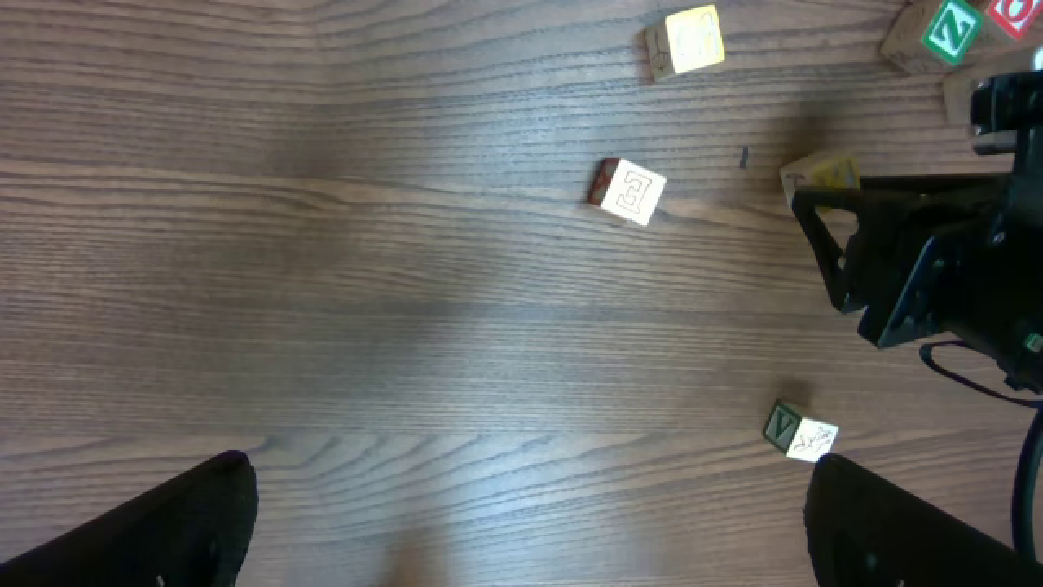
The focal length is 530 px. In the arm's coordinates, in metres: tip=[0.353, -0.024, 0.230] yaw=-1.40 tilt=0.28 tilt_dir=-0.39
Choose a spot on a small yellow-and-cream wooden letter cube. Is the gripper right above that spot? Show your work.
Small yellow-and-cream wooden letter cube: pixel (682, 39)
Going straight down, the gripper lands at: (464, 264)
Gap right in the image ≈ 0.117 m
Gap up in the image ≈ 0.126 m
Image right, in the arm's axes = (cos(yaw), sin(yaw)) = (cos(-1.40), sin(-1.40)) = (0.170, -0.985)
Image up, in the arm's axes = (-sin(yaw), cos(yaw)) = (0.985, 0.170)
Move = gap right × image right + gap up × image up = 0.117 × (0.170, -0.985) + 0.126 × (0.985, 0.170) = (0.144, -0.094) m
New position = tip + move = (0.353, -0.024) + (0.144, -0.094) = (0.497, -0.118) m
Length of the move = √(0.144² + (-0.094)²) = 0.172 m
Lined up (within 0.02 m)? 0.172 ≥ 0.02, so no
